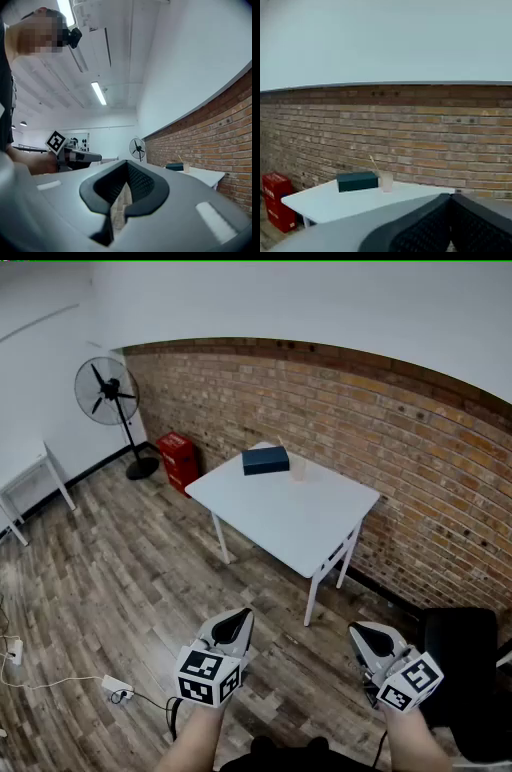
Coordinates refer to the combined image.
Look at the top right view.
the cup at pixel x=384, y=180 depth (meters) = 0.993
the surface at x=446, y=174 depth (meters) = 0.984
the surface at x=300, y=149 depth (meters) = 1.714
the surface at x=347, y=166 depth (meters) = 1.388
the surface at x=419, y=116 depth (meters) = 1.081
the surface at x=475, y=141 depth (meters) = 0.893
